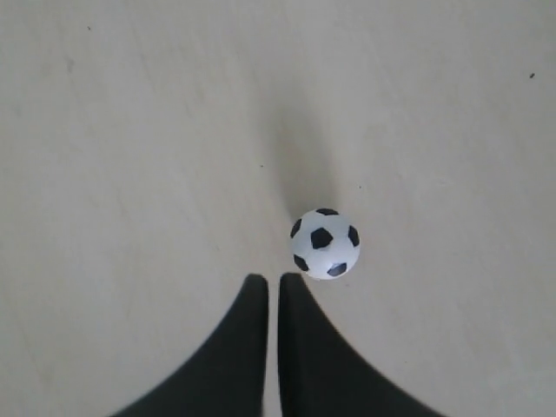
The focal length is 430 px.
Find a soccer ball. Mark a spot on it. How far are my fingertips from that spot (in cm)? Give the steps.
Where the fingertips would meet: at (274, 304), depth ~ 12.0 cm
Soccer ball: at (325, 239), depth ~ 19.7 cm
Forward = object depth - fingertip depth = 19.7 - 12.0 = 7.7 cm
Right of the fingertips ~ 2.3 cm
Down from the fingertips ~ -1.0 cm
Total distance = sqrt(forward**2 + right**2 + down**2) = sqrt(7.7**2 + 2.3**2 + (-1.0)**2) = 8.1 cm
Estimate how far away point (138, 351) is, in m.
0.236
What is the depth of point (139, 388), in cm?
23.5
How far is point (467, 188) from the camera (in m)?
0.226
